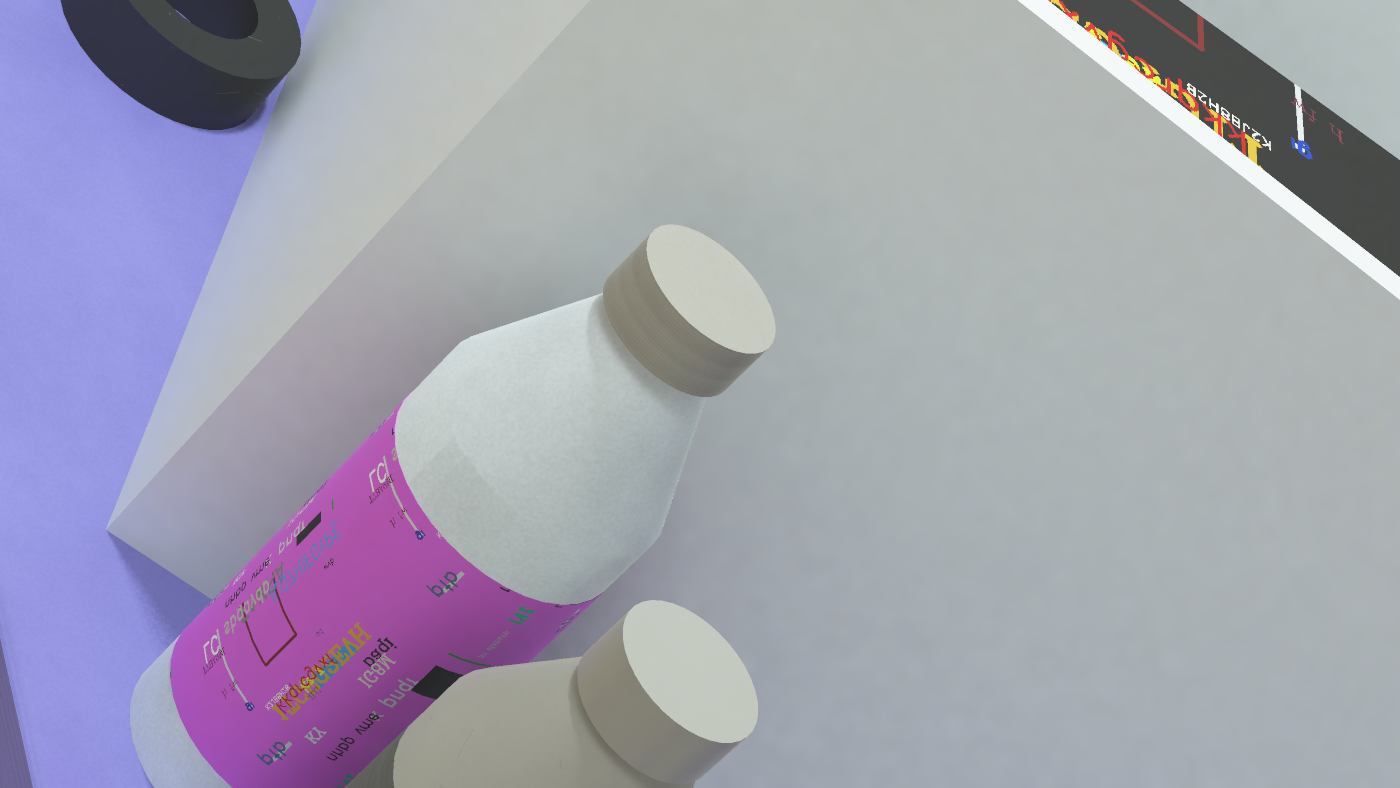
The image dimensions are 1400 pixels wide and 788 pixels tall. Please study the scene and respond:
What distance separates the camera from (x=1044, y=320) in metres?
0.682

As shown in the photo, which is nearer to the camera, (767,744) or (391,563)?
(391,563)

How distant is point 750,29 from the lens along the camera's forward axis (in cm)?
65.2

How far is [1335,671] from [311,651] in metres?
0.212

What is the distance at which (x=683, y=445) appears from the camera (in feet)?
2.135

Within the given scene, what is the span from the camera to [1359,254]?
672mm

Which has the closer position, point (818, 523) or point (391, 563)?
point (391, 563)

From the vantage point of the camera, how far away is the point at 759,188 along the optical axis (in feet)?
2.202

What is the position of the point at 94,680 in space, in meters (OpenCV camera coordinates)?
(-0.121, 0.057, 0.704)

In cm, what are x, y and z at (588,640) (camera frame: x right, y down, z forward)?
(-2.3, 5.2, 73.9)

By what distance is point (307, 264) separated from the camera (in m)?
0.725

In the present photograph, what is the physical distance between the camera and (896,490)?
2.325 feet

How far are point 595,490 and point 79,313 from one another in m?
0.181

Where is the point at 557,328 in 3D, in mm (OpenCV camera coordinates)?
(-26, -12, 646)

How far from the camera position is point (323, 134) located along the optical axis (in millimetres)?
799

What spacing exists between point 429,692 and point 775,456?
3.48 inches

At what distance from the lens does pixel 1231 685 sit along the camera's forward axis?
0.728 m

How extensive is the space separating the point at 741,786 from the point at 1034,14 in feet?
0.652

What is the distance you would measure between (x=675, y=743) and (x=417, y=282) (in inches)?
5.20

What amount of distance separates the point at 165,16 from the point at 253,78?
0.026 m
